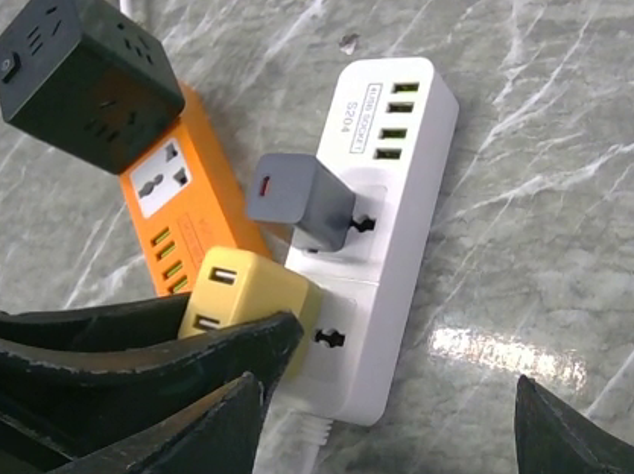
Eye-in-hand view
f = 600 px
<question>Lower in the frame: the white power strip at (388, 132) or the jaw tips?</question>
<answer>The jaw tips</answer>
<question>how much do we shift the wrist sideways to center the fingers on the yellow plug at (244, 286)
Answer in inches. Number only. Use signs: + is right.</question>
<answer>-2.0</answer>
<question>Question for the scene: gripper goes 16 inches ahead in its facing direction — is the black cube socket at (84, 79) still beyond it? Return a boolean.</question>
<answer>False</answer>
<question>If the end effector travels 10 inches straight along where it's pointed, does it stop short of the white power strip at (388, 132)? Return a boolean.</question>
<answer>False</answer>
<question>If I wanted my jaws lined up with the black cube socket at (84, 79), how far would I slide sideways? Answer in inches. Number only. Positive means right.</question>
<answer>-5.6</answer>
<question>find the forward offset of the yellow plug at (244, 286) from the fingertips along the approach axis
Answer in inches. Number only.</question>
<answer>2.3</answer>
